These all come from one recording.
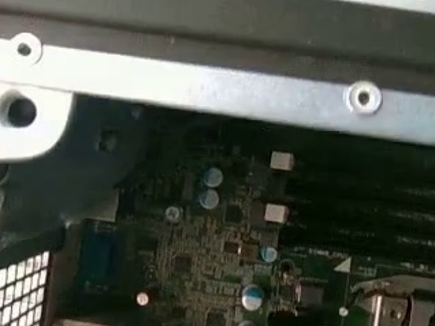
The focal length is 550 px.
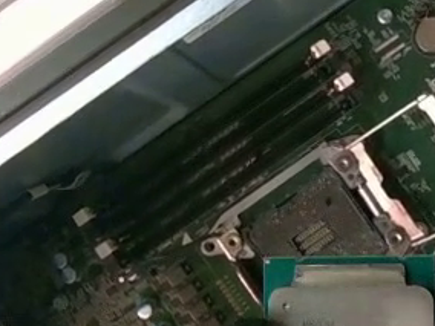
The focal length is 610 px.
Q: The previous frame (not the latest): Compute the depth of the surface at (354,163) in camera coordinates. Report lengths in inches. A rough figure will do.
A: 9 inches
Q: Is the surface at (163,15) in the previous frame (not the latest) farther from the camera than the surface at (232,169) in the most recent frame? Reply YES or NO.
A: NO
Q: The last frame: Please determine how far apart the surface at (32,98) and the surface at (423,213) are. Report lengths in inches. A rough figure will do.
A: 8 inches
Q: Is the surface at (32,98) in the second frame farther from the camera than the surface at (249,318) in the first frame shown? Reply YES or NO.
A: NO
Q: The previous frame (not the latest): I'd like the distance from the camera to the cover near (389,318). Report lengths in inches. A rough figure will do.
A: 8 inches
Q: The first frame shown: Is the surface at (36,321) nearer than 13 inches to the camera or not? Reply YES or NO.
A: YES
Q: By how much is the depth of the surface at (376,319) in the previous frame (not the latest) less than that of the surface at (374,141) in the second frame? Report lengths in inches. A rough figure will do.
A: 4 inches
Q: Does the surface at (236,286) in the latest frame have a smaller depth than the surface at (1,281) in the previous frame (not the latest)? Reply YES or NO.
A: NO
